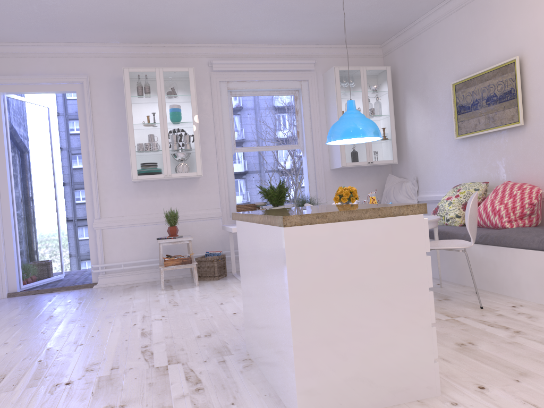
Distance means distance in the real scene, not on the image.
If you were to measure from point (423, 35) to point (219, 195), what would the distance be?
3218mm

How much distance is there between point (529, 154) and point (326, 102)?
9.24 feet

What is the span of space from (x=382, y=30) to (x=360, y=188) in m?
2.10

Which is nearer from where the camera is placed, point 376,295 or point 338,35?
point 376,295

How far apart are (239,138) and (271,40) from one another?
133 cm

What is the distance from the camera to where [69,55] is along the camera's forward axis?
5.64 metres

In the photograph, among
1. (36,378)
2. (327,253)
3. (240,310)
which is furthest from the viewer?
(240,310)

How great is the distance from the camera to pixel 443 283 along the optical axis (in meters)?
4.36

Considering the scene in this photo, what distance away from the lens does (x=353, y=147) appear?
6162mm

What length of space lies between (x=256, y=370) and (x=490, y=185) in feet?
11.3

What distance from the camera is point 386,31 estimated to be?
607cm

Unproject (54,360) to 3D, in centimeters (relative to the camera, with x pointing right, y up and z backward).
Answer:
(-138, -99, -298)

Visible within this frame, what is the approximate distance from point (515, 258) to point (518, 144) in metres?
1.37

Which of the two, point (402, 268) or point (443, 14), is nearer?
point (402, 268)

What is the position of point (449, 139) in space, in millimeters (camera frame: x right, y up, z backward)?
(2043, 738, -5434)

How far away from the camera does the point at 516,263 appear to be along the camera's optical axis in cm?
359

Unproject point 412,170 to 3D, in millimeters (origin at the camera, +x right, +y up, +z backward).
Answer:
(1857, 439, -6226)

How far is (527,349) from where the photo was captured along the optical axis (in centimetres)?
253

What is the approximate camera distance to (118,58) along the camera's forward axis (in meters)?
5.79

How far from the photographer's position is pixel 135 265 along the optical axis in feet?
19.1

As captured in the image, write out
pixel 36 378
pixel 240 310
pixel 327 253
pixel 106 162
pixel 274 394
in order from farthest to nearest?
pixel 106 162
pixel 240 310
pixel 36 378
pixel 274 394
pixel 327 253

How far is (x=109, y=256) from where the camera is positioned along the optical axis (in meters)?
5.75

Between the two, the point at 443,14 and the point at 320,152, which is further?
the point at 320,152
